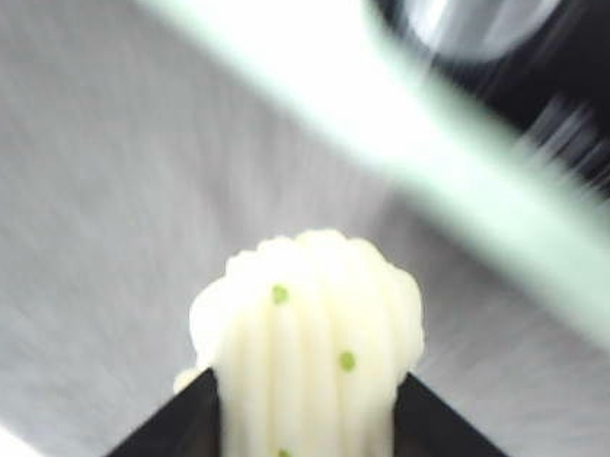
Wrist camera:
1. Distance, the spot at [398, 406] to the spot at [41, 165]? I need it in cm. A rough figure will do.
17
2. Distance, the ridged bun @ [305, 422] to the spot at [150, 354]? I need it in cm. A rough figure will do.
13
3. Distance, the spot at [302, 271] to the spot at [587, 121]? I need it in cm. A rough figure will do.
8
4. Distance, the spot at [217, 182] to the spot at [296, 363]? I need it in cm. A rough figure will do.
12
